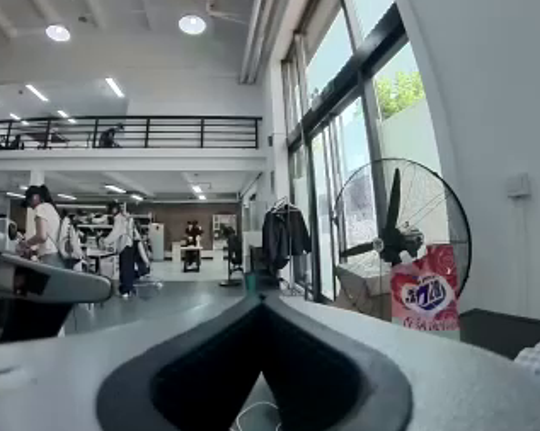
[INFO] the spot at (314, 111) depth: 298.5 cm
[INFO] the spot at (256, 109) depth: 496.7 cm
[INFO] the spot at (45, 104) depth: 389.8 cm
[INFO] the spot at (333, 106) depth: 262.9 cm
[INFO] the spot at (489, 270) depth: 88.3 cm
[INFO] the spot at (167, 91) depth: 446.0 cm
